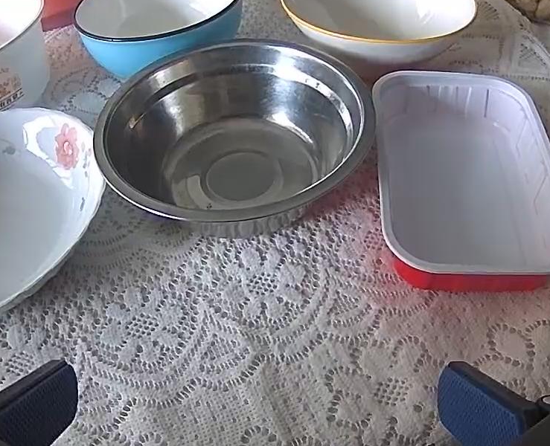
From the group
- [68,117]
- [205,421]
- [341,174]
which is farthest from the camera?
[68,117]

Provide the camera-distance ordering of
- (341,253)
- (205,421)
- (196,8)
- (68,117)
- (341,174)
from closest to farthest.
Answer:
(205,421), (341,174), (341,253), (68,117), (196,8)

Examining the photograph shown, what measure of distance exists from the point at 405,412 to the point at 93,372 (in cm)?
16.7

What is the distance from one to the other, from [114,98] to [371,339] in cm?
22.1

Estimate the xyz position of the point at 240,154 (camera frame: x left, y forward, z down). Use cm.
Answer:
(2.4, 38.5, -4.8)

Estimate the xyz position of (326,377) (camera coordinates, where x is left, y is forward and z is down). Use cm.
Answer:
(-2.7, 27.8, 8.0)

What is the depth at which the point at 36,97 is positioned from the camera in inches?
17.27

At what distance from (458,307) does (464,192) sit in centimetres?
8.8

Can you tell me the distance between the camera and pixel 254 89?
0.386 meters

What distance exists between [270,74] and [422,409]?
24.1cm

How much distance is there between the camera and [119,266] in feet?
1.083

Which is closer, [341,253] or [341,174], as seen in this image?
[341,174]

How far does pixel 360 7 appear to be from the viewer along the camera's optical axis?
456mm

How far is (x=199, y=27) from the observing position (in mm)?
375

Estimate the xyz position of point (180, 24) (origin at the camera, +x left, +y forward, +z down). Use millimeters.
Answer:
(83, 468, -177)

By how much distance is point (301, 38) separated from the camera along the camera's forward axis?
478mm

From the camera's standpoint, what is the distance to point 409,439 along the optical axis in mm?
253

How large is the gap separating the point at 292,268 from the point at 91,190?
13.4 cm

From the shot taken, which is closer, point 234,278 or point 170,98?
point 234,278

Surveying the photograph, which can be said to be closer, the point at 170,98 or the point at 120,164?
the point at 120,164

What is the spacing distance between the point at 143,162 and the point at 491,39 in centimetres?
32.7

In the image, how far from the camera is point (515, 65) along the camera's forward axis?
43.5 centimetres

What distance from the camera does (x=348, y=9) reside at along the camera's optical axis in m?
0.454
